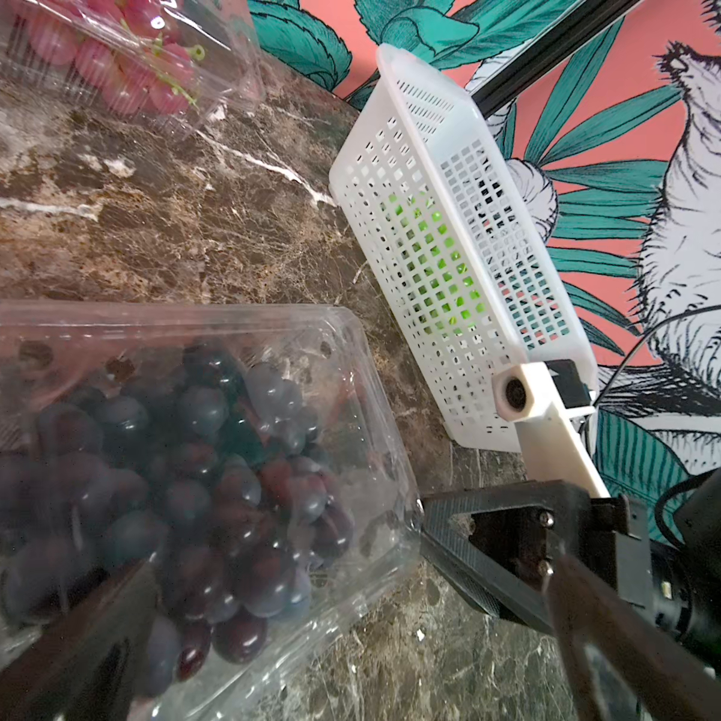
From the tips of the fingers, how far forward along the approach axis is the white basket at pixel x=426, y=193?
A: 10 inches B: 6 inches
Answer: A
From the tips of the fingers, how far forward along the approach axis is the container at pixel x=158, y=61?
A: 14 inches B: 7 inches
Answer: B
How far laterally do the gripper fingers have to travel to be aligned with the white basket at pixel x=426, y=193?
A: left by 2 inches B: right by 2 inches
Answer: B
